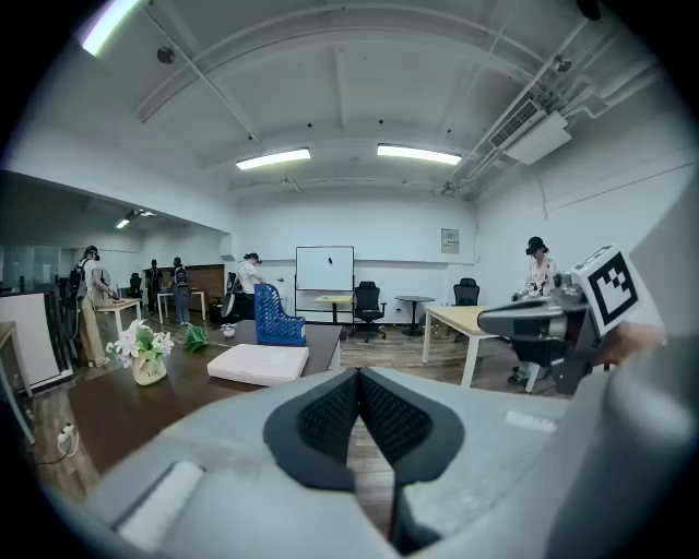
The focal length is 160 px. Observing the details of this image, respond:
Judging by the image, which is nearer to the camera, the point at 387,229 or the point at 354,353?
the point at 354,353

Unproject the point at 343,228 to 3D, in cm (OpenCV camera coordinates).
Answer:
(-23.6, -115.3, 325.0)

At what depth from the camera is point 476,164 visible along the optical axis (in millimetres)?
2050

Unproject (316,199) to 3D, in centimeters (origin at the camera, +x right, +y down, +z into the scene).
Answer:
(-82.9, -183.6, 323.1)

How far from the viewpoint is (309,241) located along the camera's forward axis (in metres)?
3.272

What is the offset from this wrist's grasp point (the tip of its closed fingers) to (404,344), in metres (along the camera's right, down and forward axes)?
(0.809, 0.928, 2.468)

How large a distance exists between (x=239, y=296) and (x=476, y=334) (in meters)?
3.345

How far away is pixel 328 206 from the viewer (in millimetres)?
3234

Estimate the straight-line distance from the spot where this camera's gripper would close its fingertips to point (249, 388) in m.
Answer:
0.503

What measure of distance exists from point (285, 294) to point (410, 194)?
330.7 cm

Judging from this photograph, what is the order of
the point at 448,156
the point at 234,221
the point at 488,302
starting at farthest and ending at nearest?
the point at 234,221 > the point at 488,302 > the point at 448,156

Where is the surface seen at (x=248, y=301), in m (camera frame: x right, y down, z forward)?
(-1.901, 0.299, 2.635)

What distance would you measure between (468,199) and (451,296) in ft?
7.625

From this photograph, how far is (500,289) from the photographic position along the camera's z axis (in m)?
2.459

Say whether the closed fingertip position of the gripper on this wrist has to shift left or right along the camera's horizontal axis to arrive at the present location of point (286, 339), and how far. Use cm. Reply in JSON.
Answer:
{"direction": "left", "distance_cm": 35.5}

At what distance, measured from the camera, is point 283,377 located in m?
0.423

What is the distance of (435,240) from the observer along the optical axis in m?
3.243

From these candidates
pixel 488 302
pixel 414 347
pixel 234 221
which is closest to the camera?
pixel 414 347

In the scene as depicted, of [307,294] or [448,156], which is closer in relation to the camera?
[448,156]

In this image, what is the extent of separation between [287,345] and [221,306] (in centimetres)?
334.2

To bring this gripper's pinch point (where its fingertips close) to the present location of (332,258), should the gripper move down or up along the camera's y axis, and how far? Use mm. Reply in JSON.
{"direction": "up", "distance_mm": 582}

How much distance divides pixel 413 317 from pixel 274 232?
3.375 meters

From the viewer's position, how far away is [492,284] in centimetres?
271.5

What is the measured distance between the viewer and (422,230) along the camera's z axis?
3.233 metres

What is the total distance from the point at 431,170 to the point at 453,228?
1.315 meters

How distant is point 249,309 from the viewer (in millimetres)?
2655
